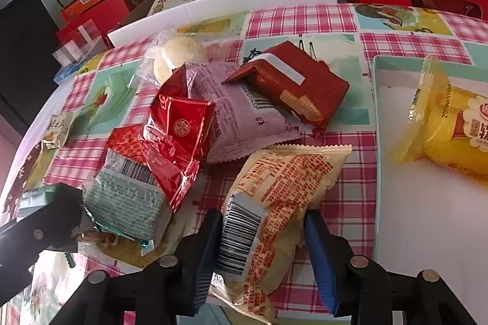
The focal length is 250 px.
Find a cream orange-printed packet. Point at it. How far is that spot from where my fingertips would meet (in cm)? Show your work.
Where the fingertips would meet: at (262, 218), depth ≈ 12.9 cm
Cream orange-printed packet: at (281, 181), depth ≈ 11.6 cm
Ahead = object depth − fingertip depth = 11.6 − 12.9 = -1.3 cm
Right of the fingertips ≈ 0.9 cm
Down from the fingertips ≈ -2.2 cm
Total distance = √(ahead² + right² + down²) = √((-1.3)² + 0.9² + (-2.2)²) = 2.7 cm
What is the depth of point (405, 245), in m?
0.11
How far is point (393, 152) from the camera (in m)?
0.13
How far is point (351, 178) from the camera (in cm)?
14.9
